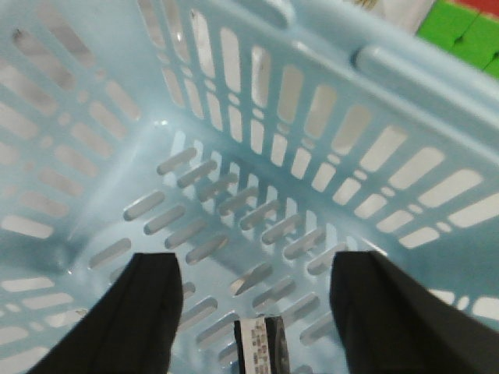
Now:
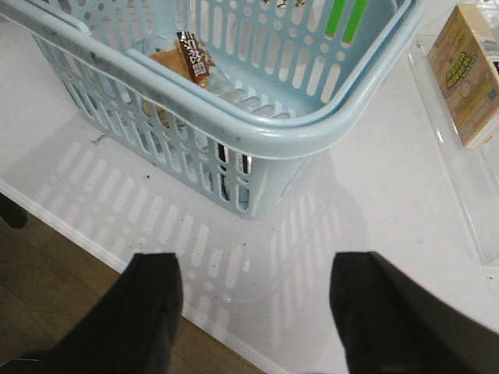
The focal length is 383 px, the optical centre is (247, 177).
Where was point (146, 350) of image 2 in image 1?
on the gripper
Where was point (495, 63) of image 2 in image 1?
out of view
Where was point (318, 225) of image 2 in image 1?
out of view
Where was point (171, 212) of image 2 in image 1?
out of view
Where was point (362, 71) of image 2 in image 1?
out of view
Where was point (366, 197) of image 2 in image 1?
out of view
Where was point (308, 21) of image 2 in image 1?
[390, 179]
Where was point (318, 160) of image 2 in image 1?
hidden
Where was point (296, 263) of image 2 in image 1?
out of view
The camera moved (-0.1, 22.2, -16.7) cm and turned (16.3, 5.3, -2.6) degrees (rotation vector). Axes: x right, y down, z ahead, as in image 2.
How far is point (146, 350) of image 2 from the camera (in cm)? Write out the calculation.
Match in image 1: it moves with the camera, so can't triangulate
Depth ≈ 7.4 cm
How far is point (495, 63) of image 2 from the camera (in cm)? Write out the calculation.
Match in image 1: out of view, so can't triangulate
Depth ≈ 40.8 cm
